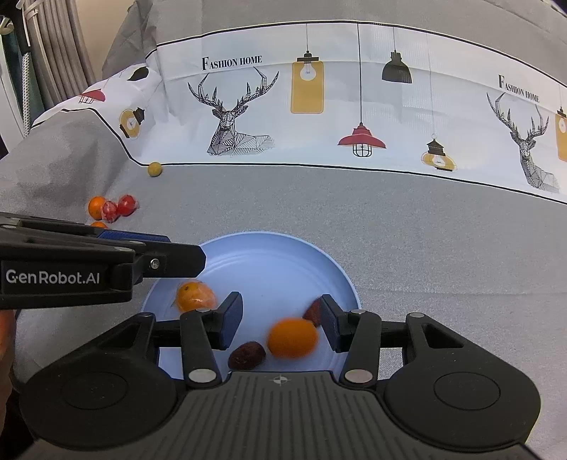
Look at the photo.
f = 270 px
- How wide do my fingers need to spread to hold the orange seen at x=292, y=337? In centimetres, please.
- 4.0 centimetres
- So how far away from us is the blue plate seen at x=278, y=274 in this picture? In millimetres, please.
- 259 millimetres
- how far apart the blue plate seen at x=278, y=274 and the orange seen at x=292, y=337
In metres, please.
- 0.076 metres
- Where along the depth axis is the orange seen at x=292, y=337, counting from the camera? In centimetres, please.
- 19.7 centimetres
